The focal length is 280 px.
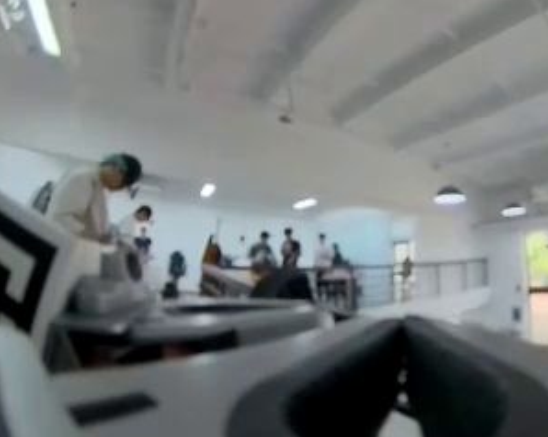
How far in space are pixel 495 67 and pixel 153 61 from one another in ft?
13.830

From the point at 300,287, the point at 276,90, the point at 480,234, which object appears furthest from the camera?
the point at 480,234

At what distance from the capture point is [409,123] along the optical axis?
13.052ft

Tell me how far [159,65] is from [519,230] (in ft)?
22.700

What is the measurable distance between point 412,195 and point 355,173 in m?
1.190

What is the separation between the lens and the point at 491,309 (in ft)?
15.827

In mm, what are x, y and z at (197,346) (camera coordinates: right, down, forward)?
(-36, 55, 128)

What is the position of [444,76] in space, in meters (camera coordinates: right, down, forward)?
(1.976, -1.803, 2.703)

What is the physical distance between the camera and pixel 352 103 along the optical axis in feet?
12.371

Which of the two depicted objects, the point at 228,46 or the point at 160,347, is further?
the point at 228,46

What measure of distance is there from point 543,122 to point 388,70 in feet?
8.902

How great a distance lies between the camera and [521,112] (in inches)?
105.50

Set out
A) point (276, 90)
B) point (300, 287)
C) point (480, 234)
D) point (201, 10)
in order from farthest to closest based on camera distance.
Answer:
point (480, 234) > point (276, 90) > point (201, 10) > point (300, 287)

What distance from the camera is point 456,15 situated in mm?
1869

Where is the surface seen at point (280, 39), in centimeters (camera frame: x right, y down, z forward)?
(-6.4, -189.6, 275.0)

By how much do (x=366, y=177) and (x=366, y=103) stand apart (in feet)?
4.117

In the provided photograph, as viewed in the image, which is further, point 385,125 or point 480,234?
point 480,234

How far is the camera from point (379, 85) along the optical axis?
3.288 metres

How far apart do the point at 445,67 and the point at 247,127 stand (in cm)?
276.6

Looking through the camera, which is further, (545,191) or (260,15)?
(545,191)

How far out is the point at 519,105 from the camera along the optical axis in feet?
8.401

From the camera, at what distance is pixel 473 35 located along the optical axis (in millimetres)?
1965

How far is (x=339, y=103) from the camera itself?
3.890m
